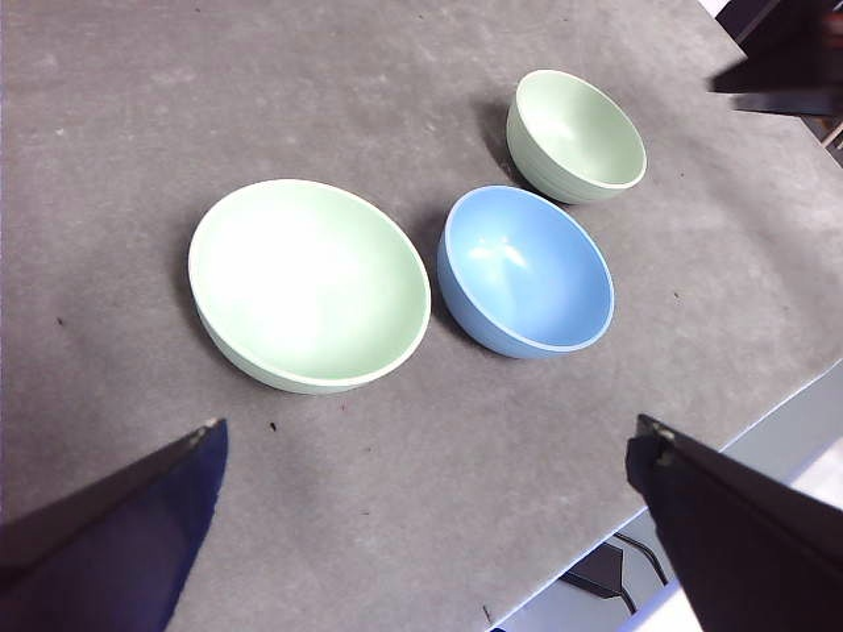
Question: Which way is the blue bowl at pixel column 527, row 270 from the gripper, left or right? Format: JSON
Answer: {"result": "right"}

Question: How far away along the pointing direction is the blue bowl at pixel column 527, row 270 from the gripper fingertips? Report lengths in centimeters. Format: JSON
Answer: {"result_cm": 34.5}

